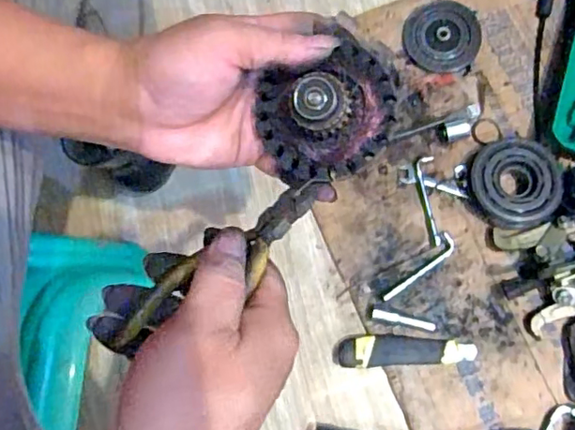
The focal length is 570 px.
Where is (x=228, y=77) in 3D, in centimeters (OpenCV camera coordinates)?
(-2.9, -7.0, 28.8)

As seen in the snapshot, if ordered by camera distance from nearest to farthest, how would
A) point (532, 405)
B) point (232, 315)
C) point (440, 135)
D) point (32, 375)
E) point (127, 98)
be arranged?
1. point (232, 315)
2. point (127, 98)
3. point (32, 375)
4. point (532, 405)
5. point (440, 135)

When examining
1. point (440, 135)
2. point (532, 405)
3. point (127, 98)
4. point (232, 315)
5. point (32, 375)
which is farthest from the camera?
point (440, 135)

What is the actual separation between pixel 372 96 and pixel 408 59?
1.654 ft

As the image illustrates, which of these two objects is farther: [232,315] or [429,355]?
[429,355]

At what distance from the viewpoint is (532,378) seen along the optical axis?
666mm

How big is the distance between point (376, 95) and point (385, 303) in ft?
1.404

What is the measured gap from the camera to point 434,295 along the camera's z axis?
0.694 m

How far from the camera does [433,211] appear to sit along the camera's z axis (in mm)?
716

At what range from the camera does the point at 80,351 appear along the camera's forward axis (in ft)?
1.804

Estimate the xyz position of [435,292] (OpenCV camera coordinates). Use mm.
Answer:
(185, 97, 695)

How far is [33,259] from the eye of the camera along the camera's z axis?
1.807 ft

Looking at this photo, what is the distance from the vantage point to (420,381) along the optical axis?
26.84 inches

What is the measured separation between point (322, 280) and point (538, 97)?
387mm

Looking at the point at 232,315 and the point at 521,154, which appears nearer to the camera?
the point at 232,315

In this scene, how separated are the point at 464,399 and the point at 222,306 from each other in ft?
1.721

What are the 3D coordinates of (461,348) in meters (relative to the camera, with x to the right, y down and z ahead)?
(0.211, 0.161, 0.676)

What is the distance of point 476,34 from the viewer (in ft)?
2.497

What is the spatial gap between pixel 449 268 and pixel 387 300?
0.089 metres

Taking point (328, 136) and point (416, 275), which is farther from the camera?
point (416, 275)

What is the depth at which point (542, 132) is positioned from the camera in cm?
73.3

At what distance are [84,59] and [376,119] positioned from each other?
15.1 cm

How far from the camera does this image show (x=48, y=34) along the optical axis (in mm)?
293
